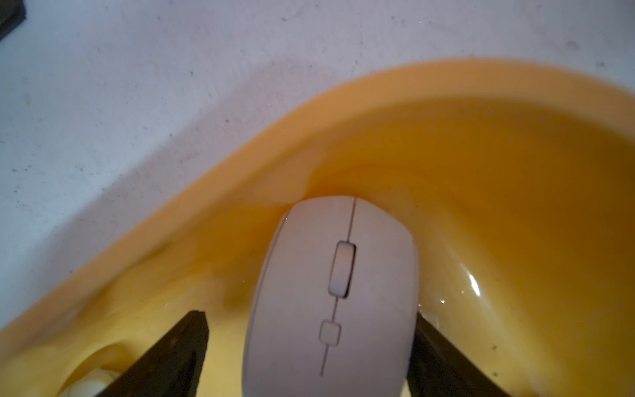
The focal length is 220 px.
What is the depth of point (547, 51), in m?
0.087
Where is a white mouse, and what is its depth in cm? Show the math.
Position in the image: (333, 319)
Edges: (255, 294), (416, 303)
Size in pixels = √((416 − 255)² + (303 − 294)²) = 161 px
True size ≈ 5.2 cm
Distance = focal length × true size / size in pixels = 220 × 5.2 / 161 = 7.1 cm
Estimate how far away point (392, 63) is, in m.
0.096
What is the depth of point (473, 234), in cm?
9.2
